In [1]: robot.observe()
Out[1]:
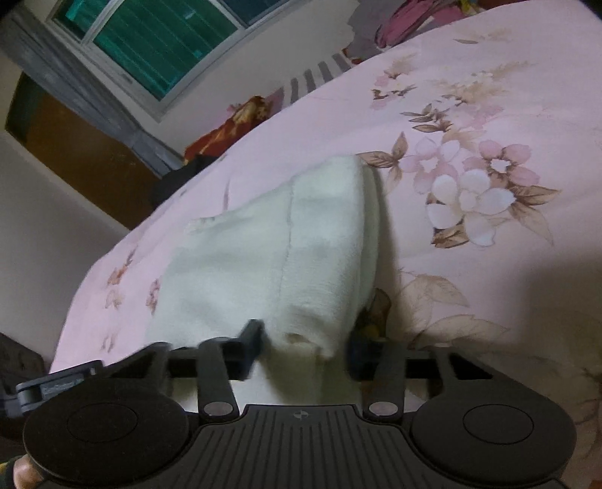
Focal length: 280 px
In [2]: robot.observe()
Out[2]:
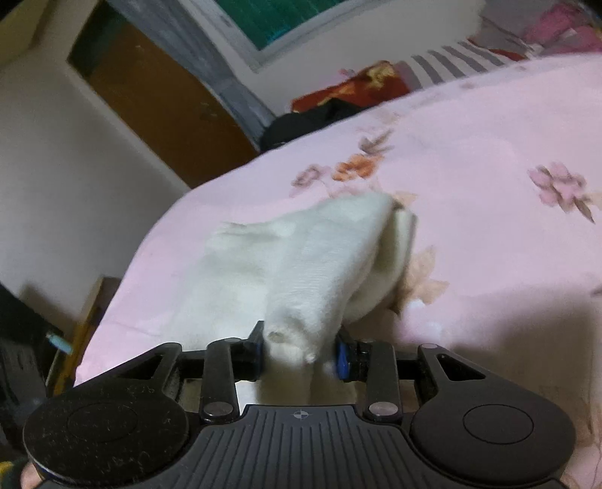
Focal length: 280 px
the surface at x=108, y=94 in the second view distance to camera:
1.68 m
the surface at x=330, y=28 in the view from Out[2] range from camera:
1.25 m
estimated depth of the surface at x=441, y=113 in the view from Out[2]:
0.26 m
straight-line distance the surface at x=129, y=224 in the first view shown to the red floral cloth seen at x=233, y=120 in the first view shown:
1.89 m
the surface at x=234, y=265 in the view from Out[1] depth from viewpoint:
0.17 m
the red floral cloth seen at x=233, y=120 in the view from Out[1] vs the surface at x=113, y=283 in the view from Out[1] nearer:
the surface at x=113, y=283 in the view from Out[1]
